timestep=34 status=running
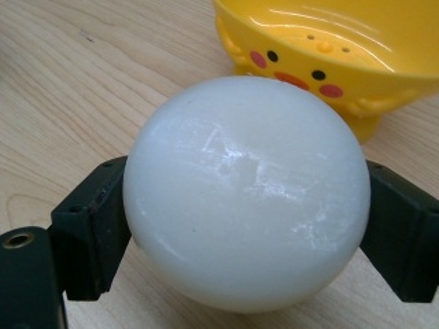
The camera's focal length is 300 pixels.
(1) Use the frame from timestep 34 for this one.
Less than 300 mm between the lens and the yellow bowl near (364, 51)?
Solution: Yes
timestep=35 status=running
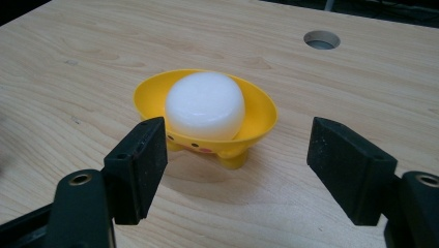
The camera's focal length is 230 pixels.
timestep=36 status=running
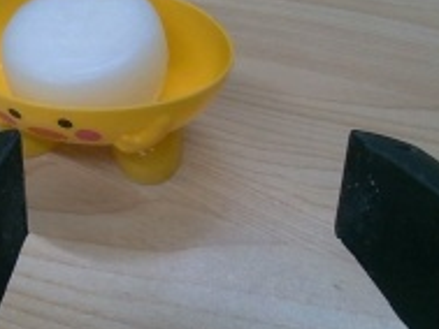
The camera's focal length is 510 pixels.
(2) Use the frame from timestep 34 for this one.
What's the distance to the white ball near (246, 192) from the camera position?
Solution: 69 mm
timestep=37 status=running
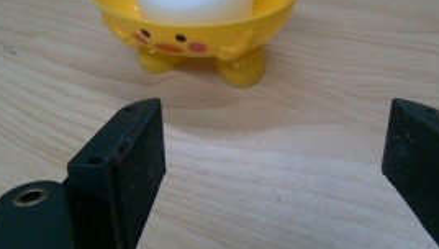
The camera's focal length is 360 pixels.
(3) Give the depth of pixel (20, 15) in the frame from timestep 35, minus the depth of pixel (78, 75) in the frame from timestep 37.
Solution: 218 mm
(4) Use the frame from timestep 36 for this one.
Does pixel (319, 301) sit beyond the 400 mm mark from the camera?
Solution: No
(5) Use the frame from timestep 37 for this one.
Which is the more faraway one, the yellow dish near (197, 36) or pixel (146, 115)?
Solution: The yellow dish near (197, 36)
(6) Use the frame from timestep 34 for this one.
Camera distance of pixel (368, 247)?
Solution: 84 mm
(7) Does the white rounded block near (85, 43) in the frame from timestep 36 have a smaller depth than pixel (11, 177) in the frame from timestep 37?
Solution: Yes
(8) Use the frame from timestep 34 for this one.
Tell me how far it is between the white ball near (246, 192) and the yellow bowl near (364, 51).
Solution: 154 mm
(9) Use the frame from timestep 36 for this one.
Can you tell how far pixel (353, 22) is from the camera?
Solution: 287 mm
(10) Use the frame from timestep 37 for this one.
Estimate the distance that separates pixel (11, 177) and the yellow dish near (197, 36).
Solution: 136 mm
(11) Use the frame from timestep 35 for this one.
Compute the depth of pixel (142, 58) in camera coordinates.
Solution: 328 mm
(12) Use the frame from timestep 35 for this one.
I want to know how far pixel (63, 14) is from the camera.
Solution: 435 mm
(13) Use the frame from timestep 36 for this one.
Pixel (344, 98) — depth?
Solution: 252 mm
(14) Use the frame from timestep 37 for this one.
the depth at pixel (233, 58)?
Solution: 193 mm
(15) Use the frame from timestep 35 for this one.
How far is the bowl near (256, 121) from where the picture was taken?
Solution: 194 mm
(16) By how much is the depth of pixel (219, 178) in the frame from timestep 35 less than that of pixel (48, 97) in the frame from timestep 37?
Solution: 44 mm
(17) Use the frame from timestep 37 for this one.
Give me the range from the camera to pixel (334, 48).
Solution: 228 mm
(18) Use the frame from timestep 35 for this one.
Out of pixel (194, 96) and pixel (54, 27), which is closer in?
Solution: Pixel (194, 96)
